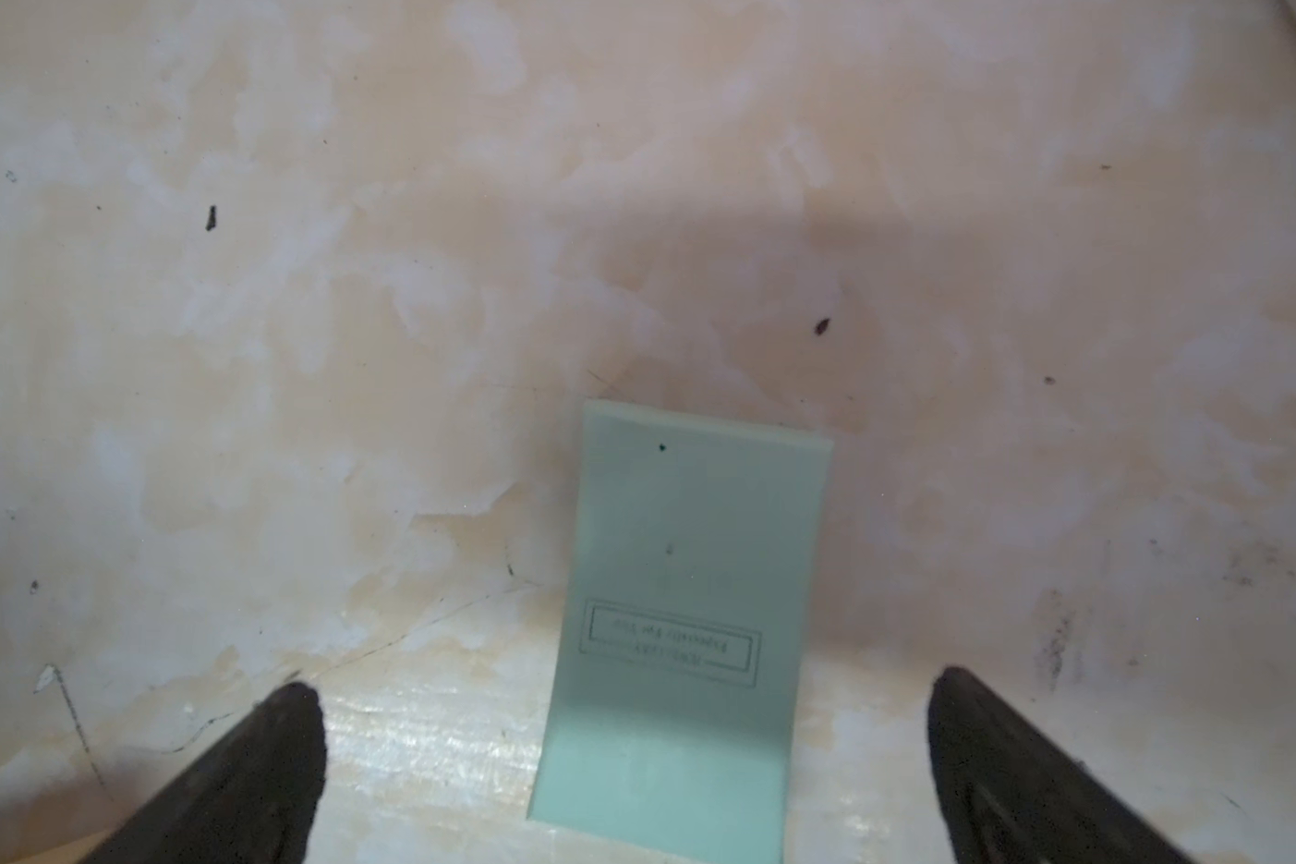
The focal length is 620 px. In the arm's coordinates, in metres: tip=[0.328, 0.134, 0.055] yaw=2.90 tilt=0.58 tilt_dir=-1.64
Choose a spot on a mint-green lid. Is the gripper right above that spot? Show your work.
Mint-green lid: pixel (684, 625)
Spot straight below the gripper: (646, 648)
Error right in the image ≈ 0.007 m
Error up in the image ≈ 0.005 m
Image right, in the arm's axes = (cos(yaw), sin(yaw)) = (cos(2.90), sin(2.90)) = (-0.971, 0.239)
Image up, in the arm's axes = (-sin(yaw), cos(yaw)) = (-0.239, -0.971)
Move = error right × image right + error up × image up = 0.007 × (-0.971, 0.239) + 0.005 × (-0.239, -0.971) = (-0.008, -0.003) m
Goal = tip + move = (0.328, 0.134) + (-0.008, -0.003) = (0.320, 0.131) m
Distance to move = √((-0.008)² + (-0.003)²) = 0.009 m
Lined up (within 0.02 m)? 0.009 < 0.02, so yes
